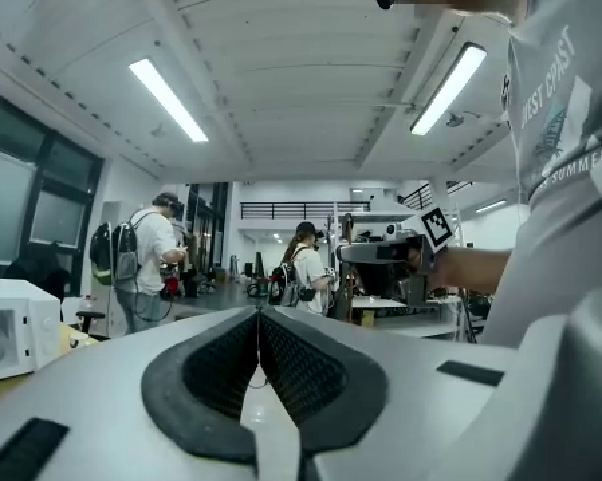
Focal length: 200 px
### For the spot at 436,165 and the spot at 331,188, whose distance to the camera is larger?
spot at 331,188

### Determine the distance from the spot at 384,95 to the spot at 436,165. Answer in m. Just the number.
2.32

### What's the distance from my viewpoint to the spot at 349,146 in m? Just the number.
3.04

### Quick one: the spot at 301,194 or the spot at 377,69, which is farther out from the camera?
spot at 301,194

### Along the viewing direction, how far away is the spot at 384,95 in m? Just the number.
1.93

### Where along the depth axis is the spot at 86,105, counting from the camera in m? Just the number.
1.28

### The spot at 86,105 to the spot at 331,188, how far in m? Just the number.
5.77

